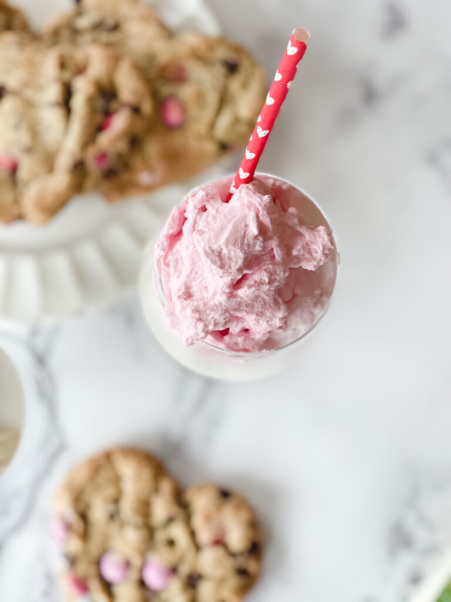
- Please report the distance between the lens and the surface at (129, 415). (in centimeters) Roughly is fine.
- ~49 cm
- Camera-to-surface at (303, 315) range? (in centimeters) Roughly is fine.
- ~37 cm
- How far is the pink whipped cream from me, looking through this camera? (in centimeters) Roughly is fine.
- ~35 cm
- What's the camera depth reading for the clear glass rim? (in centimeters) Roughly is fine.
- ~38 cm
- Checking: how far is the red and white straw at pixel (271, 108) from my camera right now? (in centimeters) Roughly is fine.
- ~31 cm
- Do you think the surface at (278, 432) or the surface at (284, 254) is closer to the camera?
- the surface at (284, 254)
